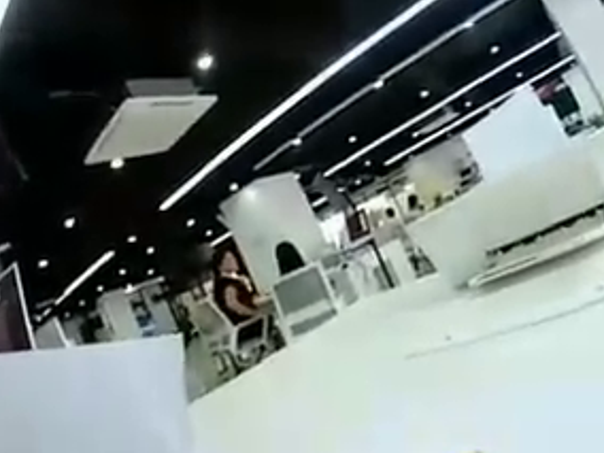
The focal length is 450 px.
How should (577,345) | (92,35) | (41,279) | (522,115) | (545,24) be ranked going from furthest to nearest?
(545,24), (41,279), (92,35), (522,115), (577,345)

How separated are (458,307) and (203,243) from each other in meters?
4.903

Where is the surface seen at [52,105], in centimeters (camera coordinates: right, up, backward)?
(-191.8, 101.0, -305.3)

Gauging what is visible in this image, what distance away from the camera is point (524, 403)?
0.280 meters

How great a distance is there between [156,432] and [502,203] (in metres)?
0.647

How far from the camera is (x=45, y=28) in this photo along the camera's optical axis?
232.3cm

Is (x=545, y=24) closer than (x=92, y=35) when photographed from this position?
No

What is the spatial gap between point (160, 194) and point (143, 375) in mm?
5399

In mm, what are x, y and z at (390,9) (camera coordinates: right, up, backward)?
(952, 2129, -4018)

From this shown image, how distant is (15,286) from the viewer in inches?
29.14

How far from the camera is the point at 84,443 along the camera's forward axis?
0.264 metres

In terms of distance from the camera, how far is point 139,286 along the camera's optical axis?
5.078 m

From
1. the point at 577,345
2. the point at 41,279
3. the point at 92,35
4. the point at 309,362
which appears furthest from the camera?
the point at 41,279

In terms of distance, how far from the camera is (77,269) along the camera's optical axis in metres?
4.872

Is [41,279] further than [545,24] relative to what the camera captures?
No

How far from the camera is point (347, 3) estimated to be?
3.695m

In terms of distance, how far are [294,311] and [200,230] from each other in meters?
2.510

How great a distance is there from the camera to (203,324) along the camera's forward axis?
492.4 cm

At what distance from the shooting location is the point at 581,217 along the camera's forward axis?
0.666 metres

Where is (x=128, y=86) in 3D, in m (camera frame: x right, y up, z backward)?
(-1.265, 1.093, -3.098)

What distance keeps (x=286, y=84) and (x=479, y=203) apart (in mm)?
4219

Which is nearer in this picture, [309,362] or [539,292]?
[539,292]

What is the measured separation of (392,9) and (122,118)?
276.2 centimetres
